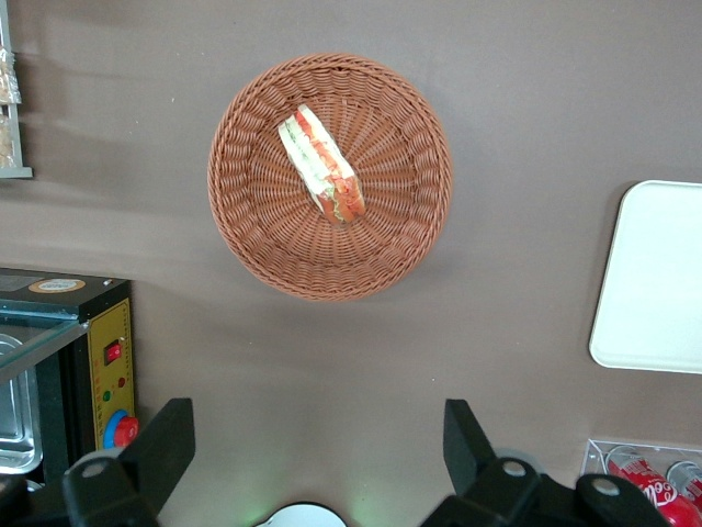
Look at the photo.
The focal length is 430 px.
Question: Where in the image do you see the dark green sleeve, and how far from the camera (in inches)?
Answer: not visible

Question: Where in the image do you see the sandwich, and how far from the camera (in inches)?
Answer: (321,164), 17.9 inches

Question: Find the table. Give the pixel, then the depth in inches.
Answer: (516,109), 21.1 inches

Question: Find any tray. Give the pixel, then the depth in inches.
Answer: (655,275), 22.8 inches

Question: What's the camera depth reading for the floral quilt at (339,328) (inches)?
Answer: no floral quilt in view

